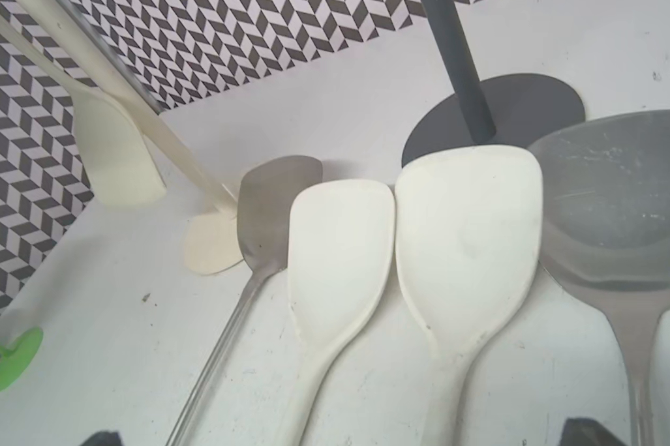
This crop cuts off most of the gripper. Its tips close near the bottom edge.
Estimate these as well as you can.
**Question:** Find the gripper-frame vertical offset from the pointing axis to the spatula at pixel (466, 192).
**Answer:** Down: 2.9 centimetres

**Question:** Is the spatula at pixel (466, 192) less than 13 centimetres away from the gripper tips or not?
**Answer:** Nope

